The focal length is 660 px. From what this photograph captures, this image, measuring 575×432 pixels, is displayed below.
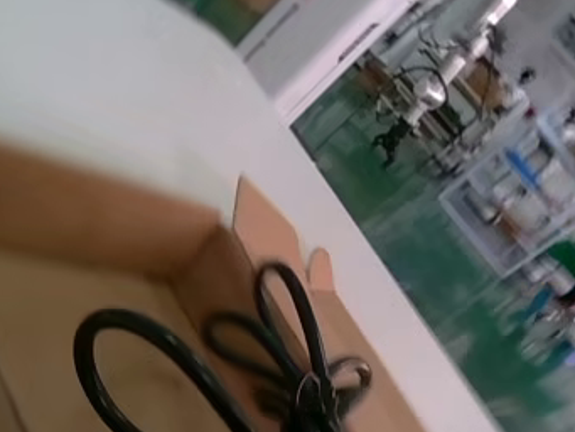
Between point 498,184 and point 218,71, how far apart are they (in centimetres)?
533.3

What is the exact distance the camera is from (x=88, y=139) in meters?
0.458

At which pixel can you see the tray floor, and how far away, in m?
[21,334], 0.271 m

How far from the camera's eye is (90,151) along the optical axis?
44.8 cm

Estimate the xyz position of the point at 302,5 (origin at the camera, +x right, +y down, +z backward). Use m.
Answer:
(0.052, -0.690, -2.269)

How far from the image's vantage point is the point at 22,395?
0.821 ft

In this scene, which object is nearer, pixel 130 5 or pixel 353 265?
pixel 353 265

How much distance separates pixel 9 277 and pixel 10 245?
16 millimetres

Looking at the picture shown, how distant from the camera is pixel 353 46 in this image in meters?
2.314

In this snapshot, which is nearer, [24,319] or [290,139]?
[24,319]

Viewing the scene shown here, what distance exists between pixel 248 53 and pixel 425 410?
191.8 cm

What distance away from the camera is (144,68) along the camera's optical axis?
63.4 cm

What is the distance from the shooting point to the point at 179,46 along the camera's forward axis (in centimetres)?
77.5

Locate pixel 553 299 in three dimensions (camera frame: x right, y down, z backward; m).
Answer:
(2.047, 0.641, -4.968)

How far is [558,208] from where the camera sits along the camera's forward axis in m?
5.508

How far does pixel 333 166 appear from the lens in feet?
16.959

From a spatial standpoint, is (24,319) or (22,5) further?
(22,5)

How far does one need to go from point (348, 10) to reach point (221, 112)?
5.313 ft

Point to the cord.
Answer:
[179,409]
